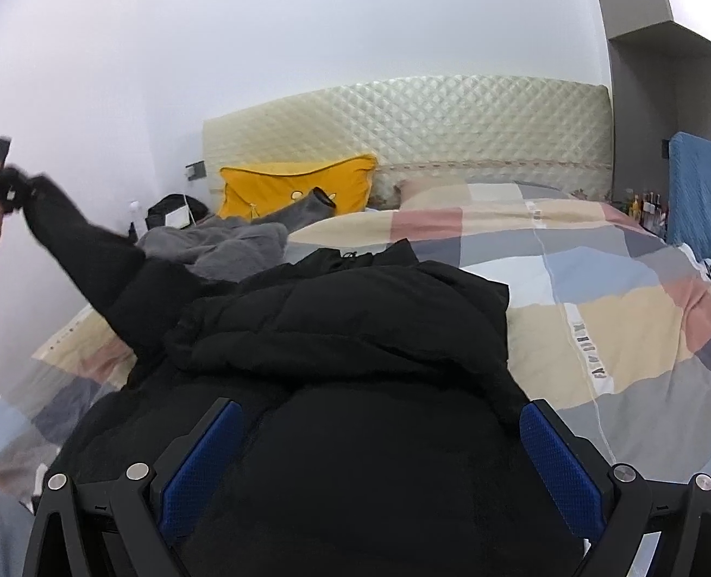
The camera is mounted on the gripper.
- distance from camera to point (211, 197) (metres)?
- approximately 1.588 m
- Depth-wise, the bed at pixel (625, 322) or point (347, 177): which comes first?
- the bed at pixel (625, 322)
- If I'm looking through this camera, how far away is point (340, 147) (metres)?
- approximately 1.238 m
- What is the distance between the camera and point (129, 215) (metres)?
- approximately 1.448 m
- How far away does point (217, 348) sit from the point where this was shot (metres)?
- approximately 0.394 m
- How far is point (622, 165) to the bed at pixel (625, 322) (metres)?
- approximately 1.043 m
